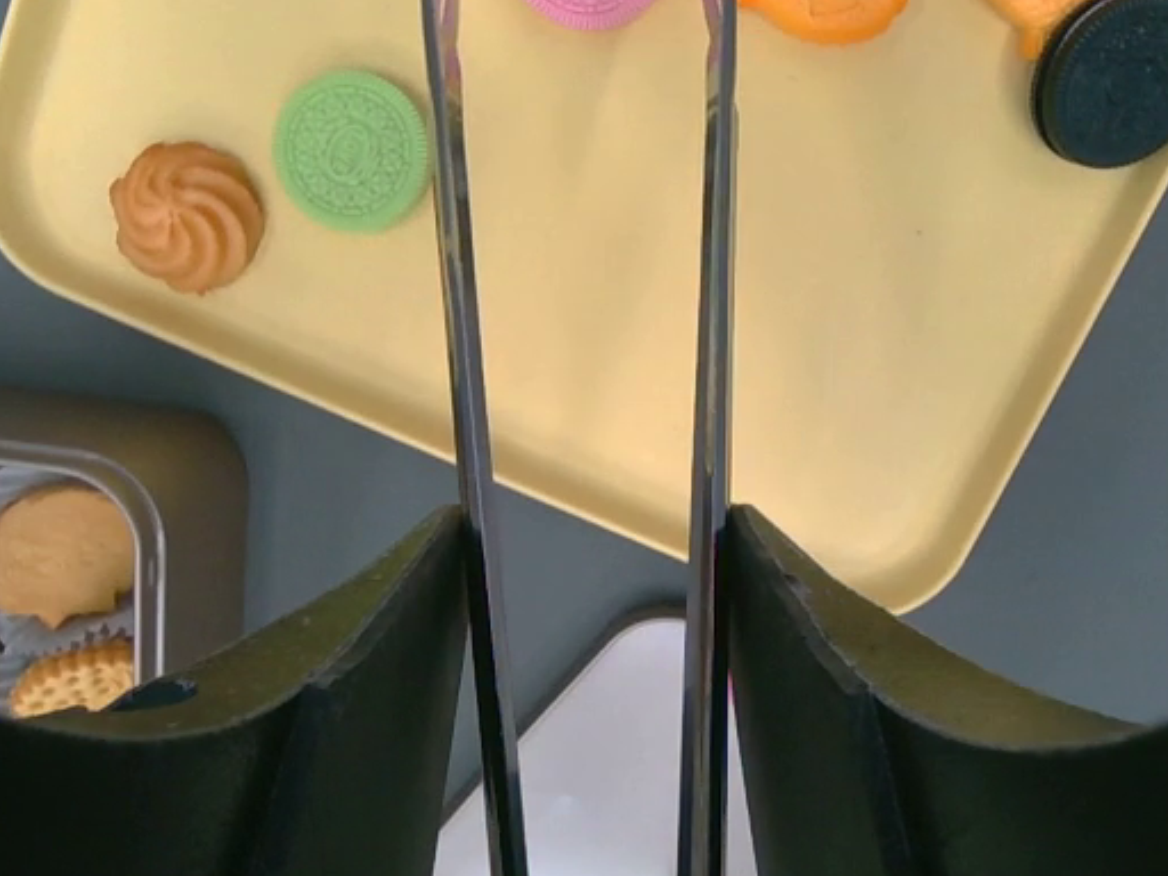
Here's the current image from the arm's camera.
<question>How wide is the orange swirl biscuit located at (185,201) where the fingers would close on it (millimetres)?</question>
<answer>Roughly 40 mm.</answer>
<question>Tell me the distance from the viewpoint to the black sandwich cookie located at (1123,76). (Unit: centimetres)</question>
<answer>Roughly 23.1 cm.</answer>
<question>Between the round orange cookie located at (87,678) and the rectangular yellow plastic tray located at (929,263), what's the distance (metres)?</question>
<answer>Roughly 0.273 m.</answer>
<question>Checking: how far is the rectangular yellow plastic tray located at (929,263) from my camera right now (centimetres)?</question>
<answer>Roughly 26.0 cm.</answer>
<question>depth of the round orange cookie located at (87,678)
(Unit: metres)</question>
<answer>Roughly 0.257 m.</answer>
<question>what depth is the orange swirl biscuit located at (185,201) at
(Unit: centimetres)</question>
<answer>Roughly 24.6 cm.</answer>
